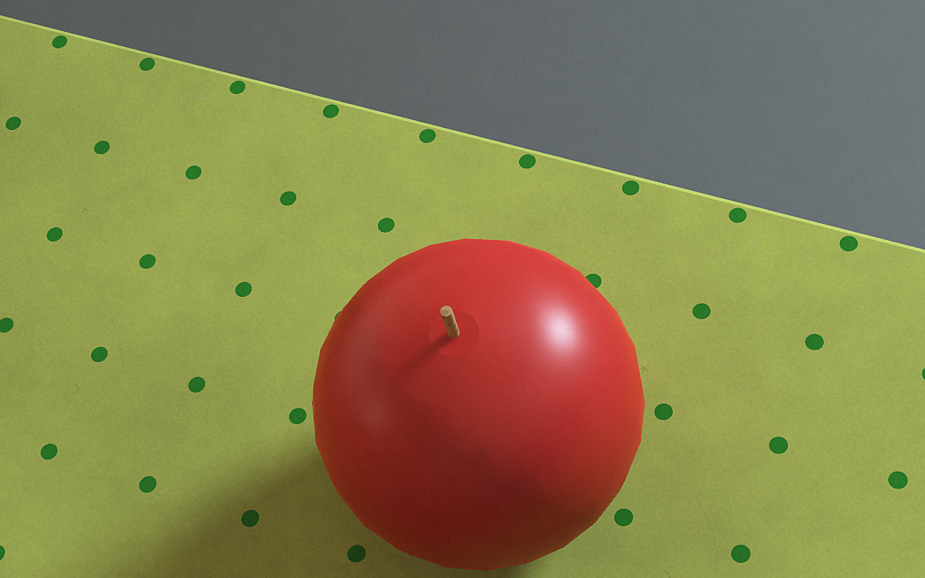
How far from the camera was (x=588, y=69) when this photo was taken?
1406 mm

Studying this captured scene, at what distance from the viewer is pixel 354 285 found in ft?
1.65

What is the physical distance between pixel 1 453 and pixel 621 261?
0.17 m

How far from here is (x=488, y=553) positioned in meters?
0.42

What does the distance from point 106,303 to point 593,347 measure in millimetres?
154

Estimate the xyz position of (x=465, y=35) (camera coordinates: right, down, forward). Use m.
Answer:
(0.002, -0.187, 1.438)

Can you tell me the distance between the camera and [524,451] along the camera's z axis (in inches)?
16.05

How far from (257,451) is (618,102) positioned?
934 mm

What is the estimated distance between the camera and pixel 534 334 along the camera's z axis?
0.41 metres

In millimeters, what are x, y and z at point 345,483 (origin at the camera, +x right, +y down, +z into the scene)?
(-26, 43, 427)

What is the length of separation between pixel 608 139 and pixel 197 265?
0.88 m

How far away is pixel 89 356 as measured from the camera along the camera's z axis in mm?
505

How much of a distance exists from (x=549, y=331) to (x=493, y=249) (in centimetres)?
2.7

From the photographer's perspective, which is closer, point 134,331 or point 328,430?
point 328,430

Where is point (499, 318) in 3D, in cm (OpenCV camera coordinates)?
(0.8, 0.6, 41.4)

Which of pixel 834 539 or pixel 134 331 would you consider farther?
pixel 134 331

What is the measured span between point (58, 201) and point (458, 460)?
0.17m

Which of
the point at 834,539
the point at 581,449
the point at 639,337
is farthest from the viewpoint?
the point at 639,337

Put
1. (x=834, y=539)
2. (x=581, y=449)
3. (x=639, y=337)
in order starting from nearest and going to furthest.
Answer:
(x=581, y=449), (x=834, y=539), (x=639, y=337)

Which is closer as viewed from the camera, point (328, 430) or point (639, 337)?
point (328, 430)

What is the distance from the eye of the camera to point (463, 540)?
41.8cm

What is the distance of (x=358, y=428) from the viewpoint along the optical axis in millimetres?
416

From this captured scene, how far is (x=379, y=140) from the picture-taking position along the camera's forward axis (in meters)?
0.52
